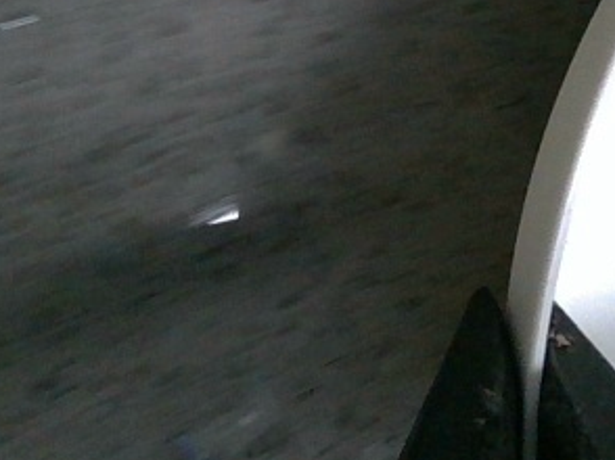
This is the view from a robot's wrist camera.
**Looking at this photo, what's the depth of the spot at pixel (124,199)? Round it. Reply in plain English.**
It's about 12 centimeters away.

**Find which of the spot at pixel (390,270) and the spot at pixel (70,13) lies farther from the camera. Reply in plain English.**
I'd go with the spot at pixel (390,270).

**Depth reading at the spot at pixel (308,446)? Round it. Reply in plain English.**
The depth is 13 centimeters.

**What depth would a depth sensor at the camera report for the spot at pixel (362,389)? Round it. Reply in plain English.**
That's 13 centimeters.

**The spot at pixel (239,235) closer than 30 centimeters to the lens? Reply YES or NO.**
YES

**Guess how far the spot at pixel (268,5) is from the lens. Round it. Reply in plain English.**
Estimated at 12 centimeters.

